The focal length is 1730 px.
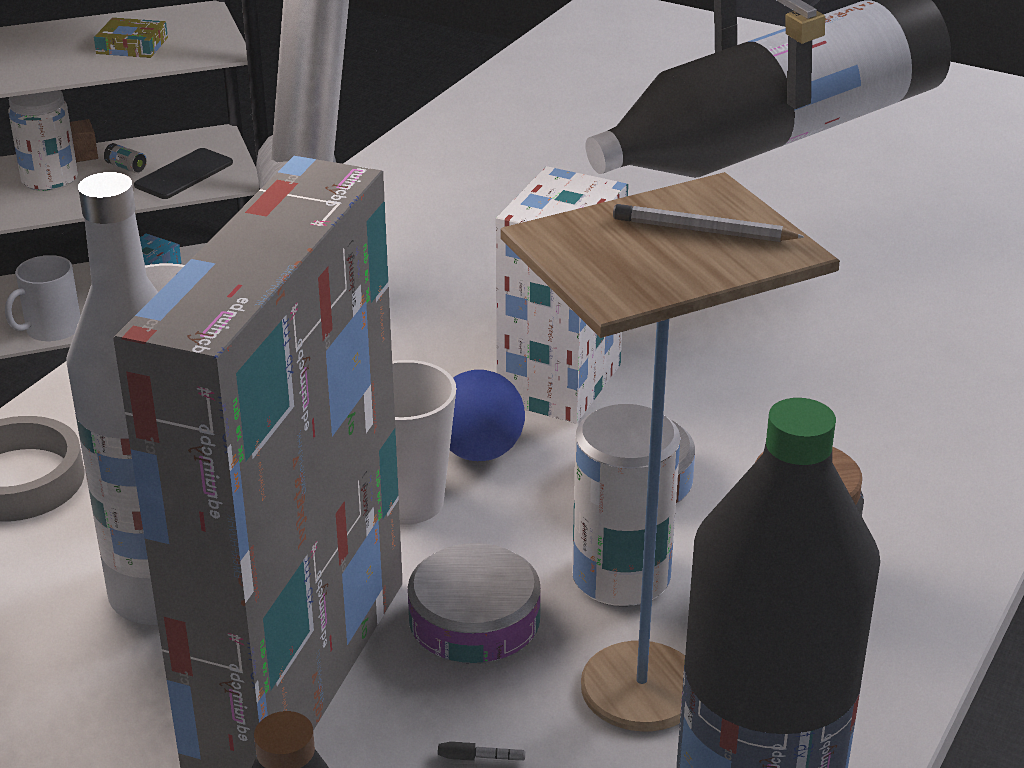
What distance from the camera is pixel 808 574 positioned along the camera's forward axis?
783mm

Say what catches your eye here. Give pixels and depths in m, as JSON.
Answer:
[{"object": "bottle", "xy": [751, 91], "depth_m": 1.334}]

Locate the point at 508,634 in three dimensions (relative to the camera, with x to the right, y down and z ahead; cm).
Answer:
(-0.2, 15.6, 107.8)

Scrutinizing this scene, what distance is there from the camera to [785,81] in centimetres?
134.4

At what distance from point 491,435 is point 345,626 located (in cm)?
21.8

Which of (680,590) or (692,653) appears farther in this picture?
(680,590)

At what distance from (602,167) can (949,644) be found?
0.455 meters

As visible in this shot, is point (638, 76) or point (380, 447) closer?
point (380, 447)

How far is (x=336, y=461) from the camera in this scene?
993 mm

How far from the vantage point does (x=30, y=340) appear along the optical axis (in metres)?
2.702

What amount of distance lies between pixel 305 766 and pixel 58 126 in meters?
1.910

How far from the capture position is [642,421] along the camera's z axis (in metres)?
1.097

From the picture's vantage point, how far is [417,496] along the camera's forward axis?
3.899 feet

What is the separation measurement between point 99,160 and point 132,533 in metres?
1.772

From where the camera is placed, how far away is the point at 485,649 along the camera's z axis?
1078 mm

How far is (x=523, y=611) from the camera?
3.548ft

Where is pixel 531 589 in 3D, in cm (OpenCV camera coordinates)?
(1.2, 13.0, 109.5)

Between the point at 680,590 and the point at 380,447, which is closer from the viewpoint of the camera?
the point at 380,447
